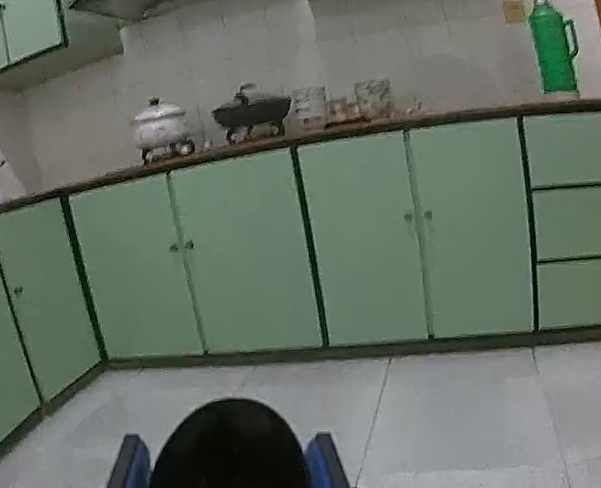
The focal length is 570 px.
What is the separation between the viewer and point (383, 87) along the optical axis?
1.827 m

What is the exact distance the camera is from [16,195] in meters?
2.453

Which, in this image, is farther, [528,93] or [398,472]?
[528,93]

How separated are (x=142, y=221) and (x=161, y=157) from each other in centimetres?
29.6

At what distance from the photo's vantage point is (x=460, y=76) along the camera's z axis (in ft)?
7.054

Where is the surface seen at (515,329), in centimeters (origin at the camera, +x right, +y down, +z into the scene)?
(72.4, 26.5, 177.0)

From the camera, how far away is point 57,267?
1.991 meters

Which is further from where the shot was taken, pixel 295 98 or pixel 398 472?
pixel 295 98

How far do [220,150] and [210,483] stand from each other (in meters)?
1.839

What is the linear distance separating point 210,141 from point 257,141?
0.658 m

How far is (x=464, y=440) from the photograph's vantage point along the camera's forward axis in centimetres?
130.9

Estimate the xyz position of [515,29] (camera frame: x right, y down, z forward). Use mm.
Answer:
(881, -874, 2047)

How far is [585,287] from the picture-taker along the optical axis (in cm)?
167.5

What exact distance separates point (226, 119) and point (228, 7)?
0.613 meters

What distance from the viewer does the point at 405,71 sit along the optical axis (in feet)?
7.209

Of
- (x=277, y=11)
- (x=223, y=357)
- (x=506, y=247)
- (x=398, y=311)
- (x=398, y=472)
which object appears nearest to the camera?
(x=398, y=472)

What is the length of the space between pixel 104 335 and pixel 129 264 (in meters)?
0.351

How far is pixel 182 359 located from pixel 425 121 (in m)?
1.264

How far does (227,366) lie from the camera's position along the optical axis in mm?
2067

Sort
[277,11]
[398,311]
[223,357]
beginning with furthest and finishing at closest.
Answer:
[277,11]
[223,357]
[398,311]

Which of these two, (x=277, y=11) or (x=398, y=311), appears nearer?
(x=398, y=311)

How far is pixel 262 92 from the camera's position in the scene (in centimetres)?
235.8

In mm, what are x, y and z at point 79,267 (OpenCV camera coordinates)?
(-874, 83, 2120)
